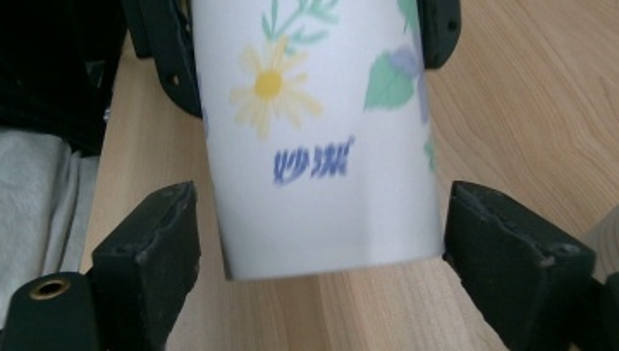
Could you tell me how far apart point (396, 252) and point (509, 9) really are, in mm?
about 306 mm
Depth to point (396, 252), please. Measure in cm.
about 9.6 cm
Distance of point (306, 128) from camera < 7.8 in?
yes
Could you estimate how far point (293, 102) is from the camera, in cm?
about 9.2 cm
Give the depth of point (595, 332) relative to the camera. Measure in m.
about 0.065 m
